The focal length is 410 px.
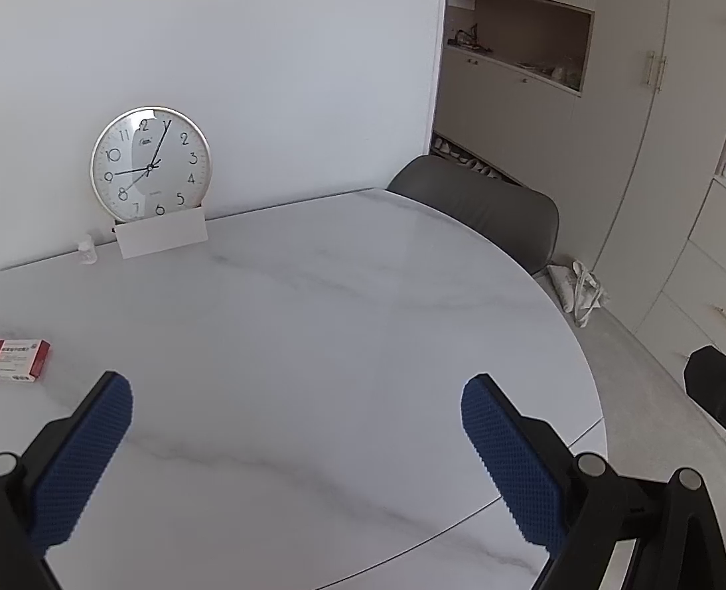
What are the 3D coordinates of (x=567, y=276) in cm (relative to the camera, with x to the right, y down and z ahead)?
(111.3, -8.3, 201.1)

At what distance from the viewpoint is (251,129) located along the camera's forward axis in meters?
0.817

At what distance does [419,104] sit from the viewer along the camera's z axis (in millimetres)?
1006

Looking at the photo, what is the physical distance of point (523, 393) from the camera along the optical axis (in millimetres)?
617

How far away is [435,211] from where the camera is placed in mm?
1020

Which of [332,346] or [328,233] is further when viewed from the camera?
[328,233]

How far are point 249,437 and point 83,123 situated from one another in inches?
26.15

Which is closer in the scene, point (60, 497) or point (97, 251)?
point (60, 497)

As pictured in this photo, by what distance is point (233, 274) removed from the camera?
758 mm

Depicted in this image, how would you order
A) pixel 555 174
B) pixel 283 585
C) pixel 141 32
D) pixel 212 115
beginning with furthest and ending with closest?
pixel 555 174, pixel 212 115, pixel 141 32, pixel 283 585

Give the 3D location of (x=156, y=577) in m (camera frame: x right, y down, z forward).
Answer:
(-0.219, 0.336, 0.345)

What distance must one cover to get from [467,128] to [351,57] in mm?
1889

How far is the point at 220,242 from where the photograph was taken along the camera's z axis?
827 millimetres

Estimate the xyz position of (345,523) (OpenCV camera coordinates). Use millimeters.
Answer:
(-11, 279, 443)

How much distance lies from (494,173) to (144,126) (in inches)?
87.28

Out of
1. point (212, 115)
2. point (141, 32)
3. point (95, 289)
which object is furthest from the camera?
point (212, 115)

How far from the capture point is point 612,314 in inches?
74.71

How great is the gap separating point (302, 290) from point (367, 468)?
1.183ft

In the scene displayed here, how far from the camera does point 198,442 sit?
19.42 inches

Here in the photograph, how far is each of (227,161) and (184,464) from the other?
25.40 inches

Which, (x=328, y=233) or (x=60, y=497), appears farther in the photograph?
(x=328, y=233)

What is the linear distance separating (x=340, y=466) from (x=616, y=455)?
141.2 centimetres

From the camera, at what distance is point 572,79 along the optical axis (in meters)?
1.767
